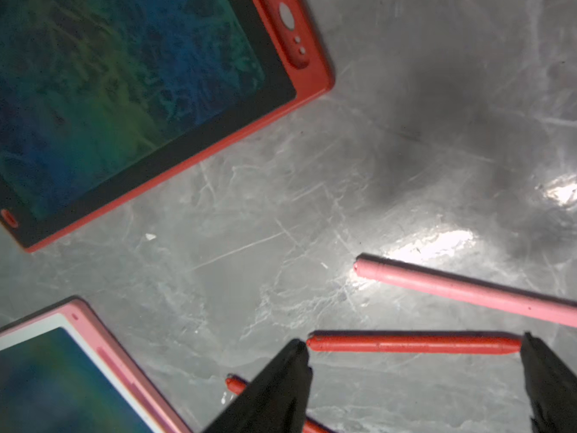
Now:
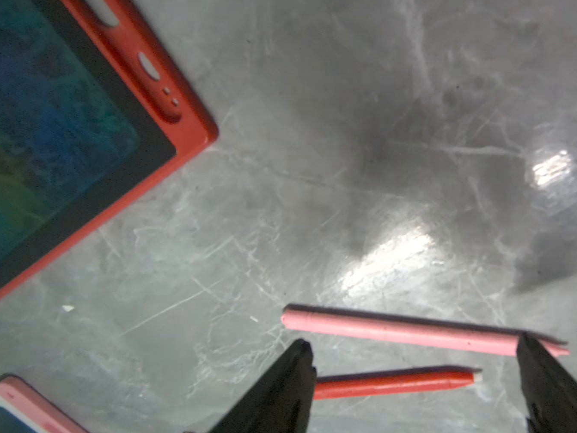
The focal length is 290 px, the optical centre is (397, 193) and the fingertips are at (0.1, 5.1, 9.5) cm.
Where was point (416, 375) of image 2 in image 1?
[468, 338]
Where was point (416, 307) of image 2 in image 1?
[482, 269]
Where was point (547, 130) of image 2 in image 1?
out of view
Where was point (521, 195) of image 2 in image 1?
out of view
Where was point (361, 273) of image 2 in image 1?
[437, 230]
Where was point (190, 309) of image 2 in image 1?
[265, 249]
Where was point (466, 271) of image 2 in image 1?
[537, 238]
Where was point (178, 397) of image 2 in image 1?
[232, 338]
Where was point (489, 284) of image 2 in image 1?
[557, 253]
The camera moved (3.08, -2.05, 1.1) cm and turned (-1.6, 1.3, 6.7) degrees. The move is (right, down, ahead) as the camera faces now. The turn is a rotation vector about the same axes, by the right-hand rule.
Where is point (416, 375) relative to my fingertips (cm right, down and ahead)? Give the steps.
In image 1: (468, 338)
Lens distortion: small
Corrected for the turn = (468, 338) rotated by (1.6, -1.3, -6.7) degrees = (476, 319)
Parallax in x = 476 - 416 = 60 px
Pixels from centre = 476 - 397 = 79 px
Depth = (focal length · move right - pixels from centre · move ahead) / parallax = (290 · 3.08 - 79 · 1.1) / 60 = (893.2 - 86.9) / 60 = 806.3 / 60 = 13.4 cm
Right of the camera ≈ 0.8 cm
Down from the camera ≈ 7.9 cm
From the fingertips = (right, down, depth) - fingertips = (0.8, 7.9, 13.4) - (0.1, 5.1, 9.5) = (0.7, 2.8, 3.9) cm
Is that point where the fingertips would close? no
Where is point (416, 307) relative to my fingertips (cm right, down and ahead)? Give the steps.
In image 1: (482, 269)
Lens distortion: small
Corrected for the turn = (482, 269) rotated by (1.6, -1.3, -6.7) degrees = (482, 250)
Parallax in x = 482 - 416 = 66 px
Pixels from centre = 482 - 397 = 85 px
Depth = (focal length · move right - pixels from centre · move ahead) / parallax = (290 · 3.08 - 85 · 1.1) / 66 = (893.2 - 93.5) / 66 = 799.7 / 66 = 12.1 cm
Right of the camera ≈ 0.8 cm
Down from the camera ≈ 4.4 cm
From the fingertips = (right, down, depth) - fingertips = (0.8, 4.4, 12.1) - (0.1, 5.1, 9.5) = (0.7, -0.7, 2.6) cm
Is that point where the fingertips would close? no
